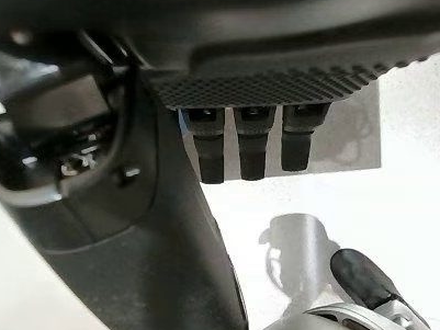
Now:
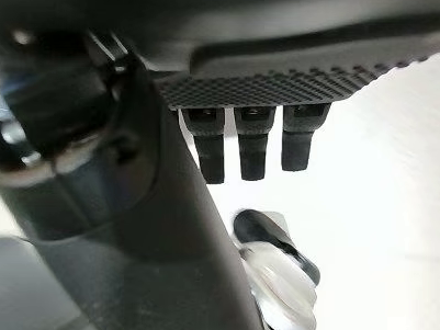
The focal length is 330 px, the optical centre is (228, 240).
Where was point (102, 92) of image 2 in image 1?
on the gripper
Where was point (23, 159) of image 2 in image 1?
on the gripper
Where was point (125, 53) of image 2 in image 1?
on the gripper
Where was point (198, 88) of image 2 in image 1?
on the gripper
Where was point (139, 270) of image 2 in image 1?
on the gripper
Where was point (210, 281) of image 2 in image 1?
on the gripper
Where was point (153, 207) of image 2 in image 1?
on the gripper
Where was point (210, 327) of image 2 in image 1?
on the gripper
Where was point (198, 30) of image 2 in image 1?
on the gripper
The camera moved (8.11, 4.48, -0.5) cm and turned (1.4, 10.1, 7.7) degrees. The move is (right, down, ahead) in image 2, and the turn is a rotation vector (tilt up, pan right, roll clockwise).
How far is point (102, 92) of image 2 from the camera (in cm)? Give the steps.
Match in image 1: it moves with the camera, so can't triangulate
Depth by eye ≈ 4.8 cm
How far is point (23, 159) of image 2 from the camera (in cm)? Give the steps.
Match in image 1: it moves with the camera, so can't triangulate
Depth by eye ≈ 5.2 cm
